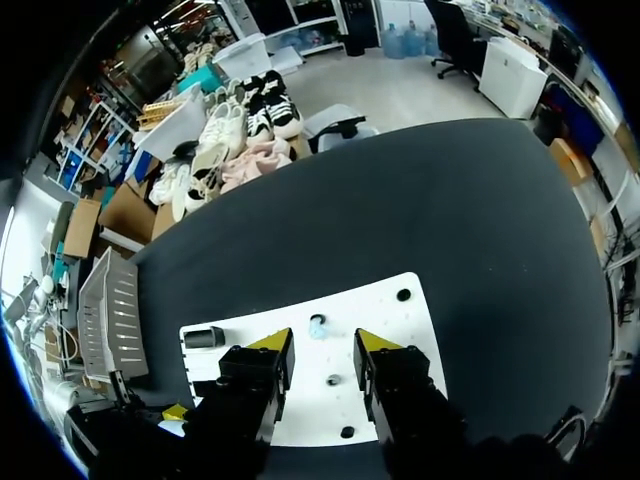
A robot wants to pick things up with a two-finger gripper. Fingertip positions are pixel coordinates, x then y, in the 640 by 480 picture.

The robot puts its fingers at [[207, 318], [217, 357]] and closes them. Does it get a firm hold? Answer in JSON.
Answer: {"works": true}

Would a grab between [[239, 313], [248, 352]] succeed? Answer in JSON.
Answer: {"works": false, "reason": "misses"}

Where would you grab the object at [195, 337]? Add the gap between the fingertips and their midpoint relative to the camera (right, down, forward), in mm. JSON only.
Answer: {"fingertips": [[207, 320], [214, 356]], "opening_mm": 43, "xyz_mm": [-132, 101, 203]}

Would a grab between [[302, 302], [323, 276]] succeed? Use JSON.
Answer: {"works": false, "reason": "misses"}

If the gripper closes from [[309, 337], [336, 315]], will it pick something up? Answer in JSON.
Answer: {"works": true}

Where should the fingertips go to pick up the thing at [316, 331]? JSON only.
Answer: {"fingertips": [[304, 345], [340, 306]]}

